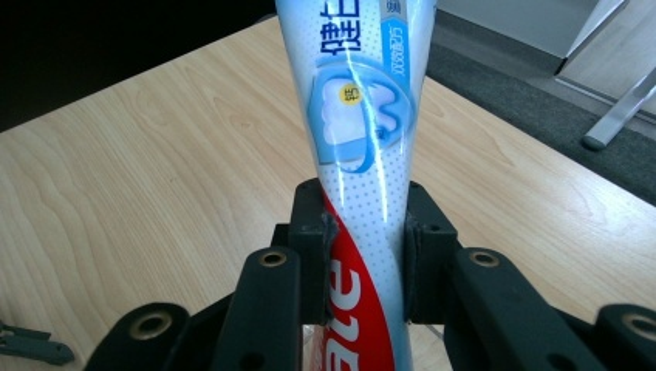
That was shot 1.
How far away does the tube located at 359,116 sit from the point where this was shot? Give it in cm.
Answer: 8.4
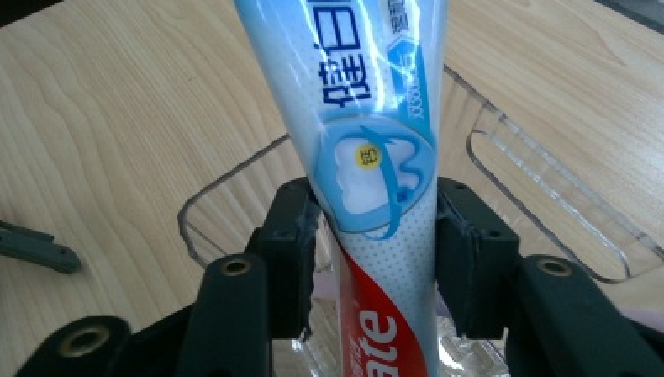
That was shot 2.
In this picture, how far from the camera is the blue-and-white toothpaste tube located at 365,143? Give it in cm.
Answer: 6.8
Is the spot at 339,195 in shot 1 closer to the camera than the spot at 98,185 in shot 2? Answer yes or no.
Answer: yes
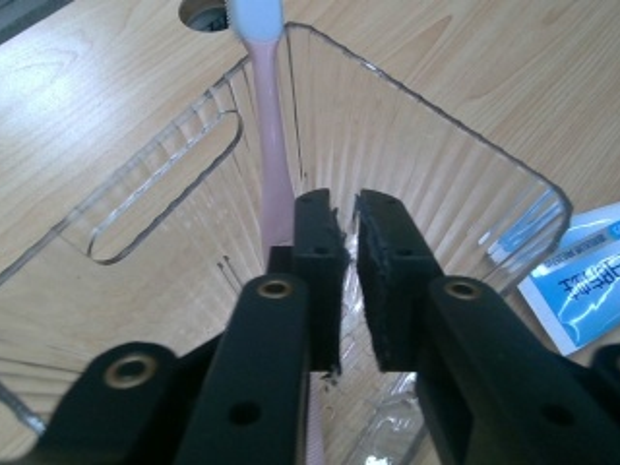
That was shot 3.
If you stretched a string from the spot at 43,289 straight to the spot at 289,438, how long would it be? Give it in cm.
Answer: 7.4
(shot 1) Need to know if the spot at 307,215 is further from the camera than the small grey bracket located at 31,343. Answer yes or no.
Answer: no
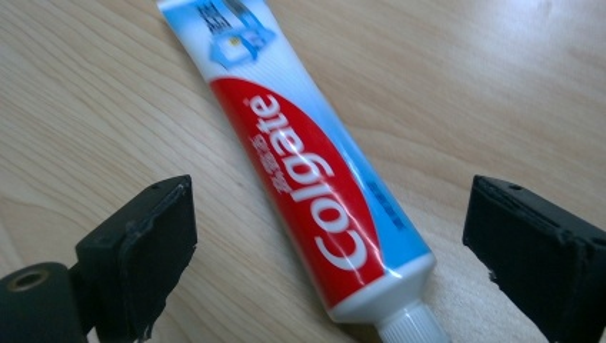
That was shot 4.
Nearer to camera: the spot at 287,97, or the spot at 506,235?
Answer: spot at 506,235
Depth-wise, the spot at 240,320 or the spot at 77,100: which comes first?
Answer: spot at 240,320
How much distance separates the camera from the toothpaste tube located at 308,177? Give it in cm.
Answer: 10.1
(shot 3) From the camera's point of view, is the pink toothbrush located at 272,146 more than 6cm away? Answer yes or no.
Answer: yes
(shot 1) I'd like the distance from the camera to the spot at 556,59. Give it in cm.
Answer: 130.4
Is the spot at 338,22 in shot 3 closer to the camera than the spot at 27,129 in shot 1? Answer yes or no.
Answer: yes
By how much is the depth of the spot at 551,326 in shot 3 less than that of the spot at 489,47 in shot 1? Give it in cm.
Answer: 127.2
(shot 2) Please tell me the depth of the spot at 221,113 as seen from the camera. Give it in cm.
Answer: 26.1
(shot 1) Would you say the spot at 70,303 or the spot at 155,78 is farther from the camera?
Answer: spot at 155,78
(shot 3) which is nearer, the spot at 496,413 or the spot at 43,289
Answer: spot at 496,413
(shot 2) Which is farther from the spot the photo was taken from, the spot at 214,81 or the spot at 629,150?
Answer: spot at 214,81
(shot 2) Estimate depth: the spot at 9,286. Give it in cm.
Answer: 21.3
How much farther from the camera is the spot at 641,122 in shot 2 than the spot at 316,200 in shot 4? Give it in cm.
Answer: 12.9
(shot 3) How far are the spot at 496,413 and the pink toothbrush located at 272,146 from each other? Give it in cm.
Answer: 9.0
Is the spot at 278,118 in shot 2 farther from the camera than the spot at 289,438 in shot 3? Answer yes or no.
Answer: yes
